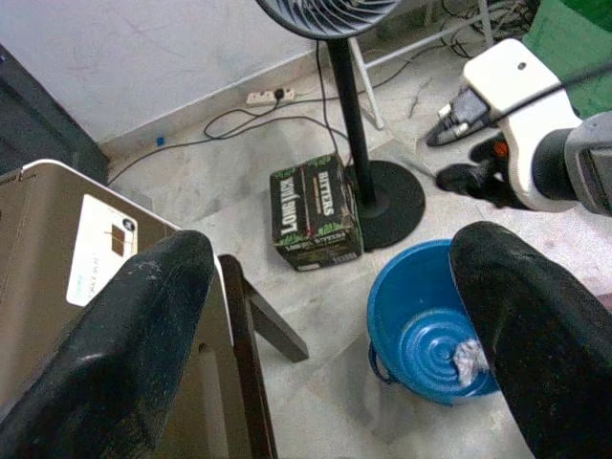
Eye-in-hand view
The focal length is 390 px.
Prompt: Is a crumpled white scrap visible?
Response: yep

